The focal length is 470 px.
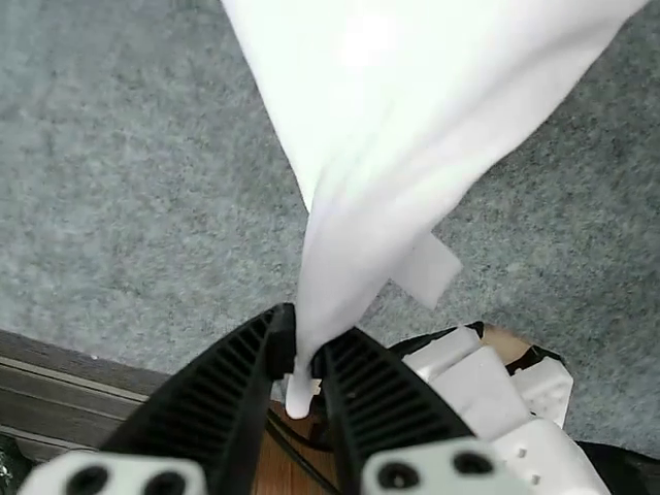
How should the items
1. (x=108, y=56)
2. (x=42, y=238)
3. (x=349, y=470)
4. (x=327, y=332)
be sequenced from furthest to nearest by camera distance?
(x=42, y=238)
(x=108, y=56)
(x=327, y=332)
(x=349, y=470)

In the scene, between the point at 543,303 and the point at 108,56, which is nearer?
the point at 108,56

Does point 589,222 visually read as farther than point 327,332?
Yes

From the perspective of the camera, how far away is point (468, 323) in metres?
0.237

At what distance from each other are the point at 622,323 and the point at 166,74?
0.244 m

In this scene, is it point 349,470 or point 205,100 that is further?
point 205,100

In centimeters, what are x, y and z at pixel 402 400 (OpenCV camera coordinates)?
(1.7, 3.1, 9.3)

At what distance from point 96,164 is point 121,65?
4.2 cm

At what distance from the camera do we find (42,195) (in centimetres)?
20.0

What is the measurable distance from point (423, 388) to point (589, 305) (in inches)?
7.03

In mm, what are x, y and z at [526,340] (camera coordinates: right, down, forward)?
(108, 50, 243)

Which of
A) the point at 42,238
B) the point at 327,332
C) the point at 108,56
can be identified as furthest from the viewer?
the point at 42,238

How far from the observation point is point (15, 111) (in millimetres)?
183

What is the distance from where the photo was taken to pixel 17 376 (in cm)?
133.2

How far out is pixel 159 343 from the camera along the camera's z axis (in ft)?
0.781

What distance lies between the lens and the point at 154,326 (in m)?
0.233

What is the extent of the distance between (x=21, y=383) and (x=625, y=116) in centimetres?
157.7

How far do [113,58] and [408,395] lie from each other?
159mm

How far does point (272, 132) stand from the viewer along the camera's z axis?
18.9cm

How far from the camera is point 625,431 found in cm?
27.7

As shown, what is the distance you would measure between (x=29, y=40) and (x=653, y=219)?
0.881 ft

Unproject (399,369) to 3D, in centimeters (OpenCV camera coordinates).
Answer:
(1.8, 2.7, 10.1)

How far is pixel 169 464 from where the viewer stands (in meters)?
0.074
